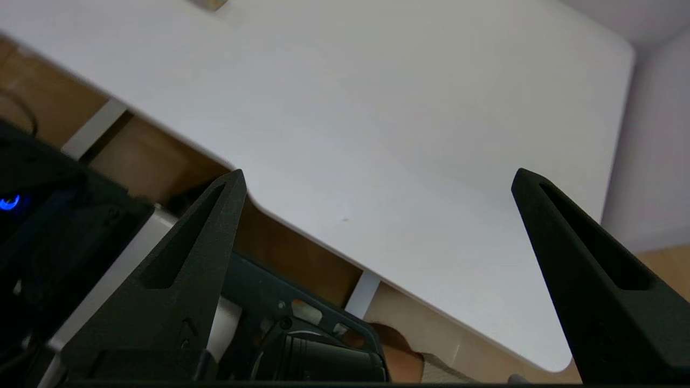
> How far back from the lens is the spot at (434,19)? [millimetres] Use a full sentence.
The distance between the lens and the spot at (434,19) is 519 millimetres.
> Depth check: is the spot at (522,77) in front of the spot at (98,109) from the camera's point of view? Reply YES or NO.
YES
> By what amount is the spot at (555,97) deeper than the spot at (504,222)? [millimetres] Use a full sentence.
The depth offset of the spot at (555,97) relative to the spot at (504,222) is 101 millimetres.
> Need to know the nearer one: the spot at (589,86) or the spot at (624,332). Use a full sentence.
Weighing the spot at (589,86) against the spot at (624,332) for camera distance, the nearer is the spot at (624,332).
> Say how far the spot at (624,332) is from the spot at (434,19). [millimetres] Use a full sentence.
The 3D distance between the spot at (624,332) and the spot at (434,19) comes to 540 millimetres.
